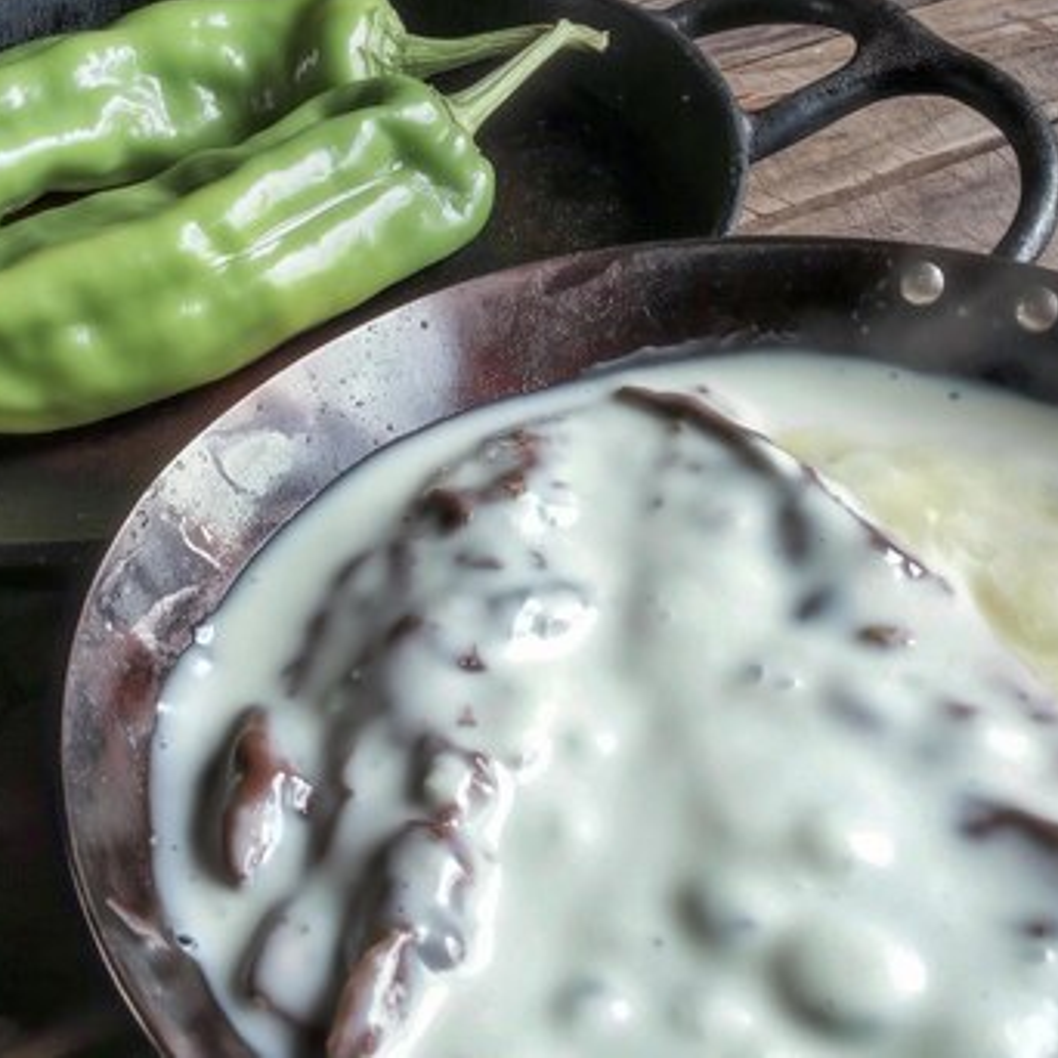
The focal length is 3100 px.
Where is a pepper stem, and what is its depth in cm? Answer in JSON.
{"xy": [521, 72], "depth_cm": 65.4}
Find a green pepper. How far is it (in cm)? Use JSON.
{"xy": [146, 283], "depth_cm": 60.1}
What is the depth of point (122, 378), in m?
0.603
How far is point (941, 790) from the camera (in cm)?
45.6
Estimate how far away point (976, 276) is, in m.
0.517
